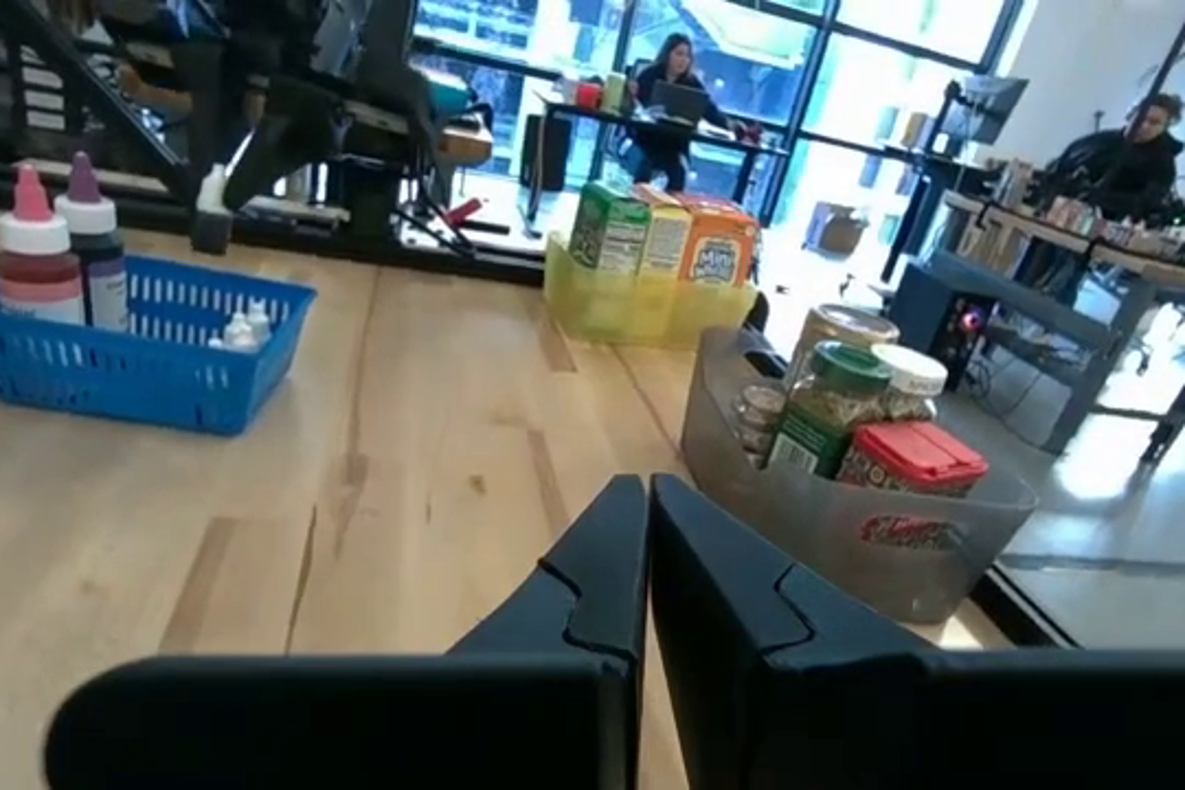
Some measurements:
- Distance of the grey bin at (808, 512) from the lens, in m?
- 0.334m or so.
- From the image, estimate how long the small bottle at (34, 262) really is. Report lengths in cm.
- close to 7.3cm
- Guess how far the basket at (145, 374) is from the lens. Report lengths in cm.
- Close to 36.1cm.
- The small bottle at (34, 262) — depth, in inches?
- Depth: 13.6in.
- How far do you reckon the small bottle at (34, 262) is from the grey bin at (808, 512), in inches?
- About 15.5in.
